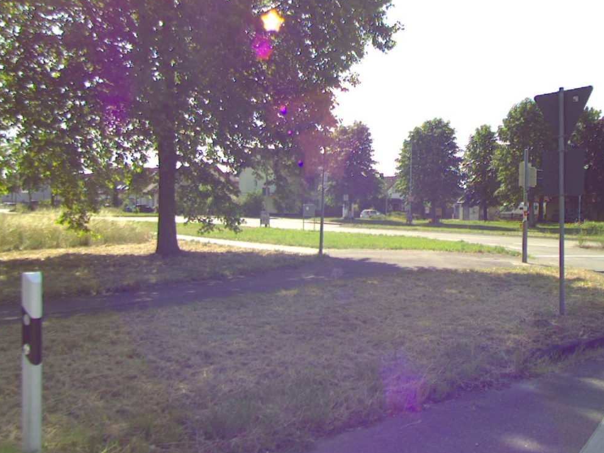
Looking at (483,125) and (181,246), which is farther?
(483,125)

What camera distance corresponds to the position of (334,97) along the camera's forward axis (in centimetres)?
2075

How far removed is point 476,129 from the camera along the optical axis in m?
73.8

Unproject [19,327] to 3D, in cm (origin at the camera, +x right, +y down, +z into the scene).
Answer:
(-345, 119, 753)

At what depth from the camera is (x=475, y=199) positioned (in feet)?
234

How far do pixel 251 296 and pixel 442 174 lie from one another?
54.3 metres

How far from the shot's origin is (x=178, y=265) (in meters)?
16.7

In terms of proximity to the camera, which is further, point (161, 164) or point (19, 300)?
point (161, 164)

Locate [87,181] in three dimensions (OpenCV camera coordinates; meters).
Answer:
(-8.13, -1.65, 23.11)

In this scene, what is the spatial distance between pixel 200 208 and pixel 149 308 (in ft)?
42.8

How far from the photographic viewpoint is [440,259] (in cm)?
1875

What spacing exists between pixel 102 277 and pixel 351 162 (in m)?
55.9

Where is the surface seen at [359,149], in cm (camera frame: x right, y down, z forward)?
(664, -862, 6974)

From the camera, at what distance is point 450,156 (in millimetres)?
60720

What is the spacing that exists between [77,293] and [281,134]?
10.4 metres

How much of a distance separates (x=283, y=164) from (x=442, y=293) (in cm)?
1108

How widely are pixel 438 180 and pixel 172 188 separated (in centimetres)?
4438

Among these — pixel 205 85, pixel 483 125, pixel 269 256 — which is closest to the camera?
pixel 205 85

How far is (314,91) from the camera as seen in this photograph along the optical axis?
17503mm

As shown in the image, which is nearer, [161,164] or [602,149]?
[161,164]

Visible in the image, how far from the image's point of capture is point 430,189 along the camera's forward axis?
61.4 meters

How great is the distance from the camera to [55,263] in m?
18.6

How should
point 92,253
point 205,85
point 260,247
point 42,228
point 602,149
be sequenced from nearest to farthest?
point 205,85
point 92,253
point 260,247
point 42,228
point 602,149
